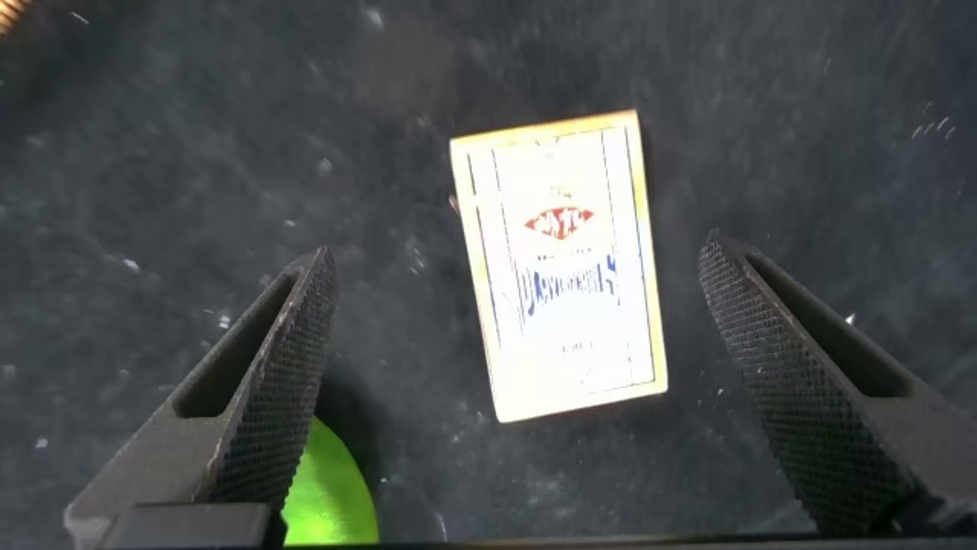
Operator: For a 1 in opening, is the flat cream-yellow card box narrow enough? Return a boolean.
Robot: False
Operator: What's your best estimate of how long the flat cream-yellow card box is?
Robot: I'd guess 3.9 in.
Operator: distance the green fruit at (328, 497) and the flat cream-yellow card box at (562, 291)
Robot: ~3.8 in
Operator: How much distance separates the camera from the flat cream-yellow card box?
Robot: 6.6 in.
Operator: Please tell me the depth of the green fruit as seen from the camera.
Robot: Roughly 5.7 in.
